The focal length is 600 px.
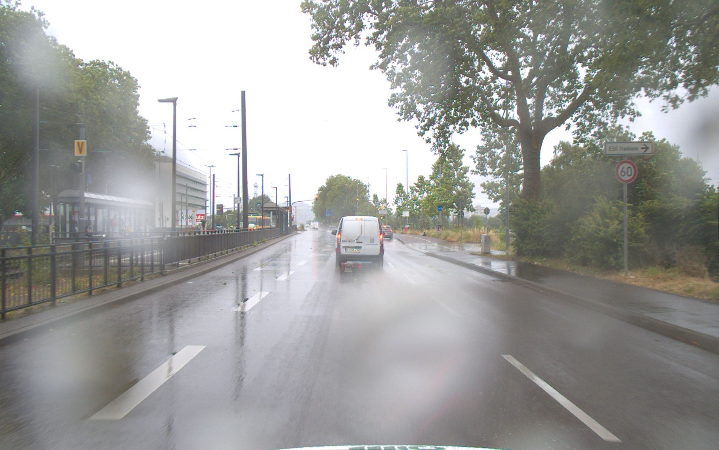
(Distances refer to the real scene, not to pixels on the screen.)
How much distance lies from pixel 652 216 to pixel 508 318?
16.7 meters

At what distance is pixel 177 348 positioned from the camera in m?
7.32

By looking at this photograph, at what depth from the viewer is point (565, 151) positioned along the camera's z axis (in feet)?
54.2

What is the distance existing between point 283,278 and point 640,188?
17.0 metres

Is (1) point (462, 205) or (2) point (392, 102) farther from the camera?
(1) point (462, 205)

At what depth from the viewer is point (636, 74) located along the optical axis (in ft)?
43.1

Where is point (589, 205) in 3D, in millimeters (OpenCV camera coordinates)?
(7197, -484, 19439)

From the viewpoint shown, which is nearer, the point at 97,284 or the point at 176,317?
the point at 176,317

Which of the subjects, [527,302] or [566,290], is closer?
[527,302]

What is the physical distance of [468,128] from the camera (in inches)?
1219

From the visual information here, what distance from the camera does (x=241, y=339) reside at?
7922 mm

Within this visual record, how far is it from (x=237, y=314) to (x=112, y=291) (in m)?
3.37

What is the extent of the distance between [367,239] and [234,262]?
5312mm

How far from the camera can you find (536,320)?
10.1m

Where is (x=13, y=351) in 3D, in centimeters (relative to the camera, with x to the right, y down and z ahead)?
(-400, 141, 687)

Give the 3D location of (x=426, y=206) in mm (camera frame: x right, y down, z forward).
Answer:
(6982, -1655, 69167)

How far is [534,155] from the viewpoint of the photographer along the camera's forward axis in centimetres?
2498

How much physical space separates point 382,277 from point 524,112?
11566mm

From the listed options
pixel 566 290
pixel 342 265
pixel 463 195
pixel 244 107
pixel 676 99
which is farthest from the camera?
pixel 463 195

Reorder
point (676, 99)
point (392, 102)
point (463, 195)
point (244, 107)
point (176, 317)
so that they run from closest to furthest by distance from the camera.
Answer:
point (176, 317)
point (676, 99)
point (392, 102)
point (244, 107)
point (463, 195)

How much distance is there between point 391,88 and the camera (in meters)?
31.6

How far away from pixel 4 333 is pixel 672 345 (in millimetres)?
8605

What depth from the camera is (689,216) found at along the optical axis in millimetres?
21763
